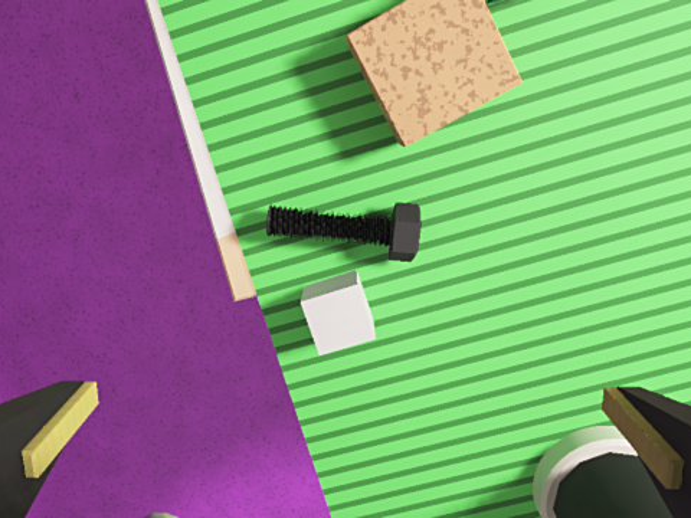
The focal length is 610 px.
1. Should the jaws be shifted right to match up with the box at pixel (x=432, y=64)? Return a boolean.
true
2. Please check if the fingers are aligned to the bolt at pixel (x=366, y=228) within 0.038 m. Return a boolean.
true
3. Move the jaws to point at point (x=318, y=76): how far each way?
left 0.017 m and up 0.067 m
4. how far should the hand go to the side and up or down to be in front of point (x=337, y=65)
left 0.006 m and up 0.074 m
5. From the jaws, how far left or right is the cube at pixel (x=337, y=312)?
left 0.004 m
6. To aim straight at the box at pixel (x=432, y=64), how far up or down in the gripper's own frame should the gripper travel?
up 0.072 m
